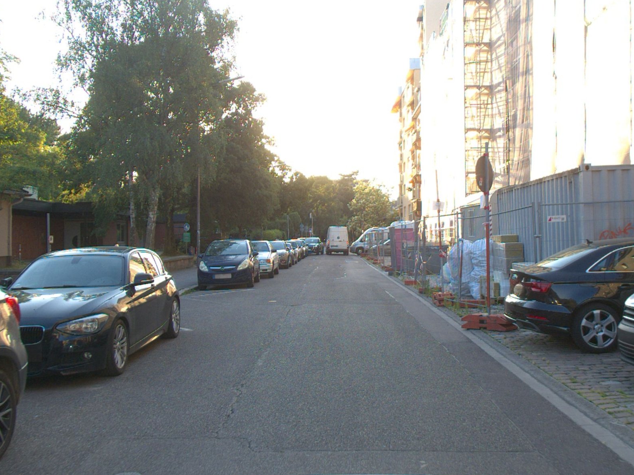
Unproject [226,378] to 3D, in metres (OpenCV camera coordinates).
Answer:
(-1.00, 1.48, 7.21)

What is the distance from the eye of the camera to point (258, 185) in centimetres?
4551

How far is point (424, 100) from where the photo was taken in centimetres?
5408

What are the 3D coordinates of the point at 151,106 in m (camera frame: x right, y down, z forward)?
(-6.79, -5.13, 26.90)

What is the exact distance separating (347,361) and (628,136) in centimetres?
1213

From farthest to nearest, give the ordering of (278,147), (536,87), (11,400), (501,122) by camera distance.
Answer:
(278,147), (501,122), (536,87), (11,400)

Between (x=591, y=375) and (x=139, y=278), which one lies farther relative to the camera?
(x=139, y=278)

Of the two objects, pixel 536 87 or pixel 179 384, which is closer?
pixel 179 384

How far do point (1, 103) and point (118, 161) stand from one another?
11.6 m

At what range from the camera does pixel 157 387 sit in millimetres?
6738

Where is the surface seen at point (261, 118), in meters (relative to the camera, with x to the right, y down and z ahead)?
(-4.14, -8.47, 48.37)

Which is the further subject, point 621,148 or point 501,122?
point 501,122

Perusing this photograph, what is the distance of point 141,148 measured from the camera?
25.7m

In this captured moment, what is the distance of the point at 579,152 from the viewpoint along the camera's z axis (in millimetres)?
23735

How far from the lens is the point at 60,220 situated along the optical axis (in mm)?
49982

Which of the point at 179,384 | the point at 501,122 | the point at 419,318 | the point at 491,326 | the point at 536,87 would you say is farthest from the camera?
the point at 501,122

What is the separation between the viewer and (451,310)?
13.4 m

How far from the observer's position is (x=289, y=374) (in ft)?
23.9

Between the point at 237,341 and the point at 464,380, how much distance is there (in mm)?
3883

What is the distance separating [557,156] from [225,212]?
27196 millimetres

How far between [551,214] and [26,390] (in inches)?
404

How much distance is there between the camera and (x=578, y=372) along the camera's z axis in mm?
7195

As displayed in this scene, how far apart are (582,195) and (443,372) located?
16.7 ft
